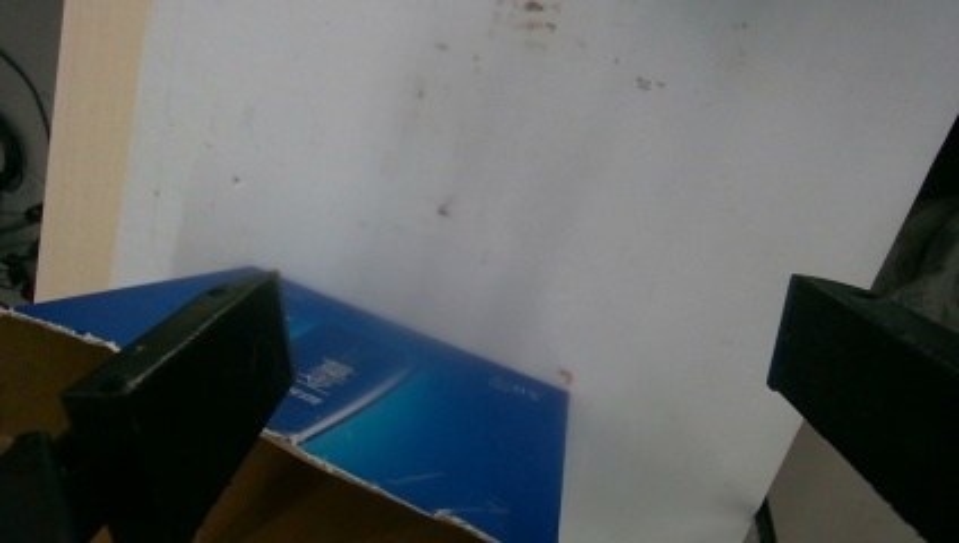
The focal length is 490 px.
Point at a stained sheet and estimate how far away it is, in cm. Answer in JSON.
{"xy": [566, 170], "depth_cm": 30.3}
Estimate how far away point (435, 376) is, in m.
0.285
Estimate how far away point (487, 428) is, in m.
0.247
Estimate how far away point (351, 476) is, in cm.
18.4
